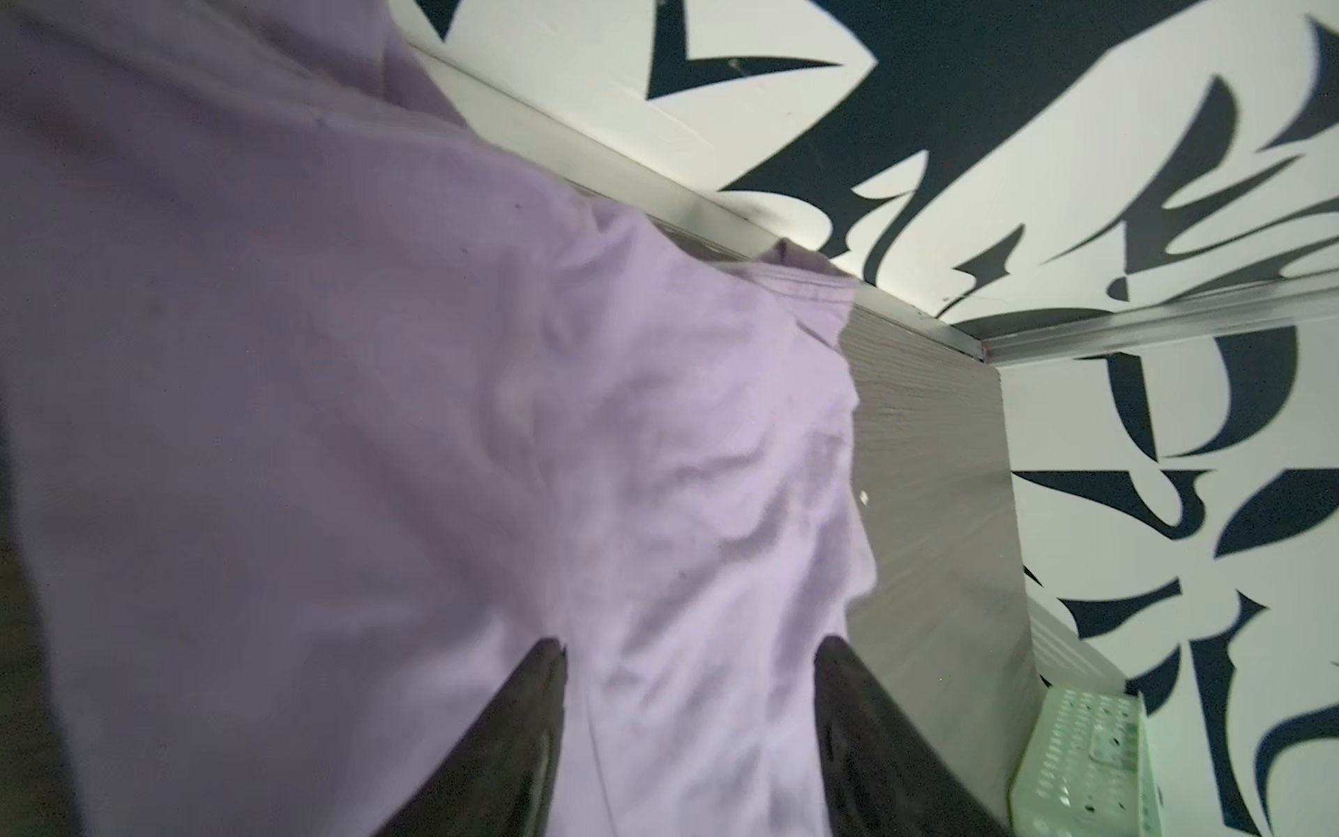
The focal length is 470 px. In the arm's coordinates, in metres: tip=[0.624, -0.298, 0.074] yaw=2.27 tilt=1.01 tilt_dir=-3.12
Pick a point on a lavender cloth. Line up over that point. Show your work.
Lavender cloth: pixel (402, 425)
Where the gripper would land: (556, 637)
Gap right in the picture ≈ -0.044 m
Gap up in the picture ≈ 0.047 m
Picture right, in the arm's axes = (cos(yaw), sin(yaw)) = (cos(2.27), sin(2.27)) = (-0.644, 0.765)
Picture up, in the arm's axes = (-sin(yaw), cos(yaw)) = (-0.765, -0.644)
Move = gap right * picture right + gap up * picture up = -0.044 * (-0.644, 0.765) + 0.047 * (-0.765, -0.644) = (-0.008, -0.064) m
New position = tip + move = (0.624, -0.298) + (-0.008, -0.064) = (0.616, -0.362) m
Distance to move = sqrt((-0.008)^2 + (-0.064)^2) = 0.064 m
Lined up already (within 0.02 m)? 0.064 >= 0.02, so no
